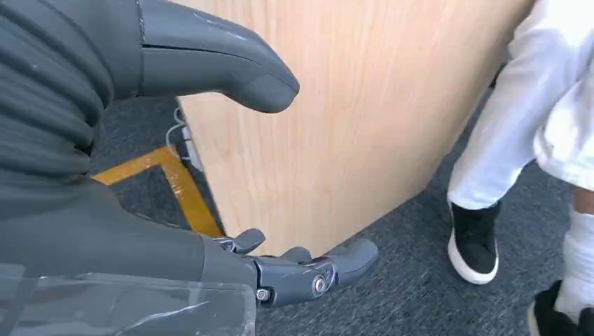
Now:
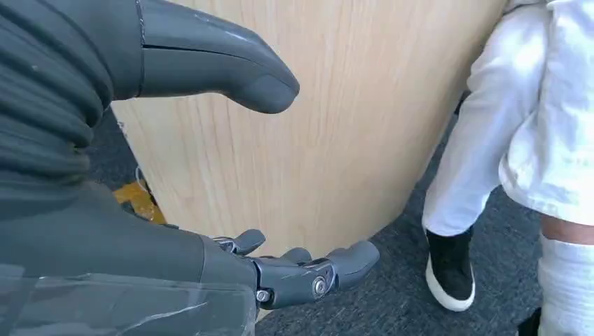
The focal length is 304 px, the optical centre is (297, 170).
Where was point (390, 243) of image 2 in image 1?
[413, 216]
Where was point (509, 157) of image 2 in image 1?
[547, 128]
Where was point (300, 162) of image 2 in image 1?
[330, 126]
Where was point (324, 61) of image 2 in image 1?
[360, 22]
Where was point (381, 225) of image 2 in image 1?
[405, 196]
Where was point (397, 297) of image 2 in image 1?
[417, 267]
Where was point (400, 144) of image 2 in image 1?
[430, 113]
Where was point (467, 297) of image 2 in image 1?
[489, 271]
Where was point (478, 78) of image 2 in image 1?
[521, 42]
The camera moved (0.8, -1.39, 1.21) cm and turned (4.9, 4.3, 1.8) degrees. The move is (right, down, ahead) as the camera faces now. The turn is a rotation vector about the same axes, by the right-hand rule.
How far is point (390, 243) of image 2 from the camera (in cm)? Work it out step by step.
Same point in image 1: (413, 216)
Lens distortion: small
Without the rotation = (413, 216) rotated by (-4.9, -4.3, -1.8) degrees = (391, 238)
Disparity in y = 238 − 243 = -5 px, too small to triangulate
Estimated depth ≈ 91.6 cm
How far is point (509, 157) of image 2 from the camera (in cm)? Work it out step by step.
Same point in image 1: (547, 128)
Lens distortion: small
Without the rotation = (547, 128) rotated by (-4.9, -4.3, -1.8) degrees = (508, 149)
Disparity in y = 149 − 157 = -8 px, too small to triangulate
Estimated depth ≈ 45.0 cm
